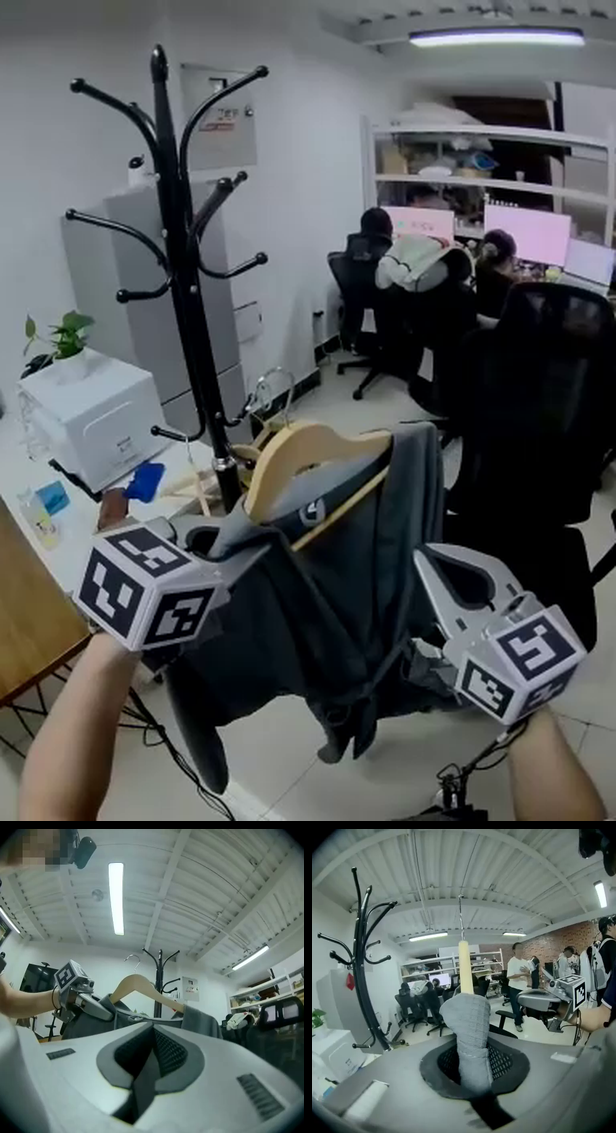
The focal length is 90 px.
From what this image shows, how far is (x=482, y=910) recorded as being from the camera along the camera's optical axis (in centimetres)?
202.2

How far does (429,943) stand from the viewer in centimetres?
333.7

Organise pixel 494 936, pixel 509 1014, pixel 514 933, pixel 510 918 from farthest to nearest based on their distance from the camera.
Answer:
pixel 494 936 → pixel 514 933 → pixel 510 918 → pixel 509 1014

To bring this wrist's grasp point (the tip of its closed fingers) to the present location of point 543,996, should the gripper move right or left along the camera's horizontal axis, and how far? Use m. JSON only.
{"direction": "right", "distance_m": 0.168}

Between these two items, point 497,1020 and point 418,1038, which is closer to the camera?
point 418,1038

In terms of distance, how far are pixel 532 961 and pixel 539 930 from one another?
157.5cm

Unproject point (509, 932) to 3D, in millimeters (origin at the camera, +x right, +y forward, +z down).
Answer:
(1684, 2839, -1800)

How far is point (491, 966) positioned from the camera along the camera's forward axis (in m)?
3.62

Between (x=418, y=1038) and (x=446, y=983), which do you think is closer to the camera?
(x=418, y=1038)

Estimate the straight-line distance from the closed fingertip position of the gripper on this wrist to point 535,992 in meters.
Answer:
0.19

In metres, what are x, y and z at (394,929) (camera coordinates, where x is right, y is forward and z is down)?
(-2.098, 2.084, -1.556)

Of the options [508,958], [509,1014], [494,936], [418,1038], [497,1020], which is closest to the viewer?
[509,1014]

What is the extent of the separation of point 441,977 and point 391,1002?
4.930 ft

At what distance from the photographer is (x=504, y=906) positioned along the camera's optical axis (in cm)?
175.3

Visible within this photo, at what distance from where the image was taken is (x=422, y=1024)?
7.175 ft

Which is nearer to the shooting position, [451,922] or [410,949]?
[451,922]

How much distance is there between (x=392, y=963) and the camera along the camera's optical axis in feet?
7.49

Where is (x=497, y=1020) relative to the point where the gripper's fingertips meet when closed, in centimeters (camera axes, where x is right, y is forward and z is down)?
(78.2, 187.2, 90.7)

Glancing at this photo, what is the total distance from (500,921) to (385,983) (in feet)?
12.84

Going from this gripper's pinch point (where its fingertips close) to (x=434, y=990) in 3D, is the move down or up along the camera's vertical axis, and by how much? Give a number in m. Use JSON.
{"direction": "down", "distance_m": 0.118}

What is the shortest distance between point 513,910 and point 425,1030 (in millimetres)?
3808

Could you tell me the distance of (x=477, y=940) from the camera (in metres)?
3.68

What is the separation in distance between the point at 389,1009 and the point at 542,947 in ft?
17.91

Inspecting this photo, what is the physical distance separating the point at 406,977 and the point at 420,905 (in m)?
2.22

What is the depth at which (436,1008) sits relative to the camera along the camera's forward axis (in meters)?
1.57

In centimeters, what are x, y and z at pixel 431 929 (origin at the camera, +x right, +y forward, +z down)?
(-85.4, 209.7, -134.6)

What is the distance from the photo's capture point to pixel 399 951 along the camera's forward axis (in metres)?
2.87
